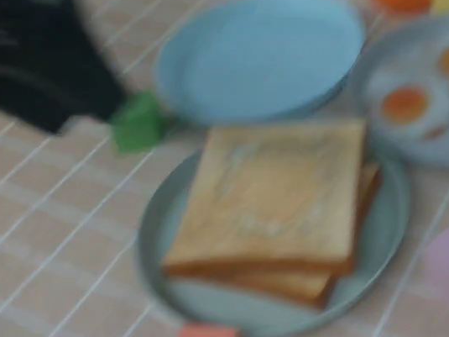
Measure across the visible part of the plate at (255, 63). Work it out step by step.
Real size ~ 18.7 cm
Opposite edges: (154, 73), (363, 42)
Apparent size = sqrt((363 - 154)**2 + (73 - 42)**2) = 211 px
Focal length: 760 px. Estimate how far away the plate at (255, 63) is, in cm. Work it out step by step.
Depth = focal length * real size / apparent size = 760 * 18.7 / 211 = 67.4 cm
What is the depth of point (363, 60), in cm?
64.3
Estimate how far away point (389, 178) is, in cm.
53.7
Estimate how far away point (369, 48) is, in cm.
65.0
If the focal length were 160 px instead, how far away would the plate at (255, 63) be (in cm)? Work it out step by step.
Depth = focal length * real size / apparent size = 160 * 18.7 / 211 = 14.2 cm
